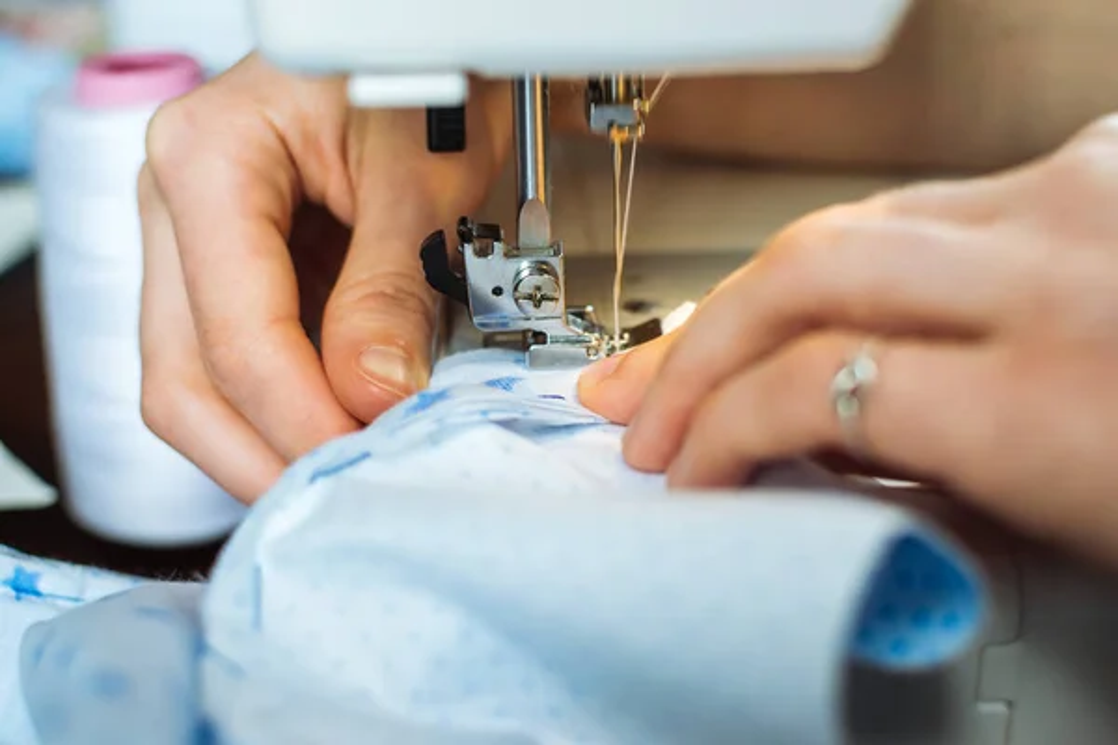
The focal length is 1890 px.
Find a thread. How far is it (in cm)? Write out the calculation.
Position in the image: (110, 308)
Opposite edges: (88, 62), (129, 542)
Size in the image = sqrt((129 - 88)^2 + (542 - 62)^2) = 482 px
Physical size ≈ 11.0 cm
Depth = focal length * physical size / size in the image = 1890 * 11.0 / 482 = 43.1 cm
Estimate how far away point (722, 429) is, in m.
0.251
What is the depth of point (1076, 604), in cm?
24.5
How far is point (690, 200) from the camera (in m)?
0.408
